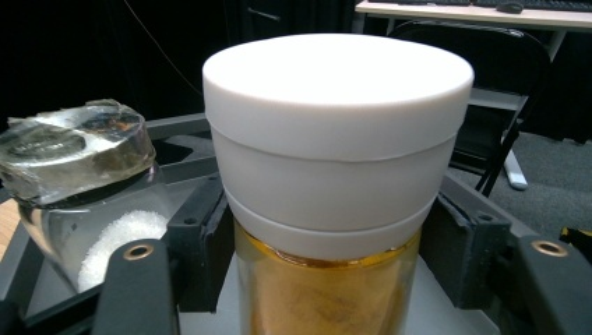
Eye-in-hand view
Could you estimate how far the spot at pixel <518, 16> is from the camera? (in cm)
113.6 centimeters
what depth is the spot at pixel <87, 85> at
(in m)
1.232 meters
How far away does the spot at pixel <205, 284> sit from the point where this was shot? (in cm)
7.1 centimeters
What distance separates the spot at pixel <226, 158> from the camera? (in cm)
6.4 centimeters
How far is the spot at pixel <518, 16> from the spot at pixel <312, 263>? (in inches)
58.5 inches
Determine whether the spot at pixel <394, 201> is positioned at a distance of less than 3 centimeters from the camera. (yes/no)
No
